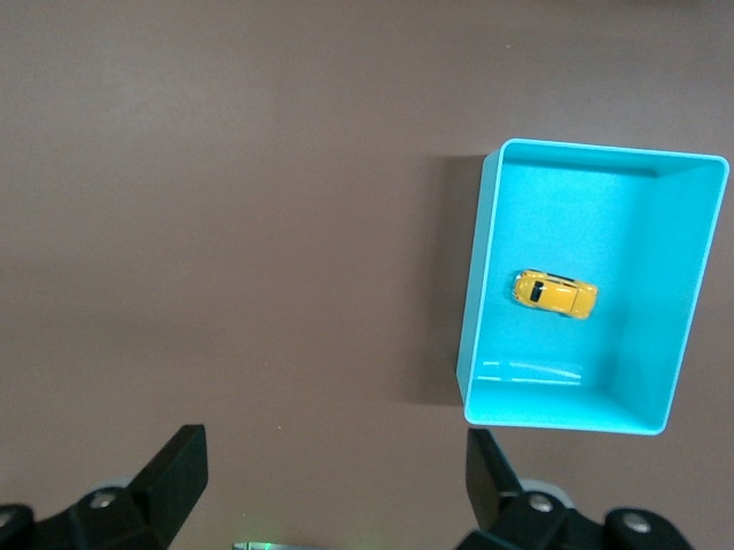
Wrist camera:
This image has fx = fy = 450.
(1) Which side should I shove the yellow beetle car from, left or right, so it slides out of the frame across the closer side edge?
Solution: left
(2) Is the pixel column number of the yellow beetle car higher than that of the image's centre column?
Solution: yes
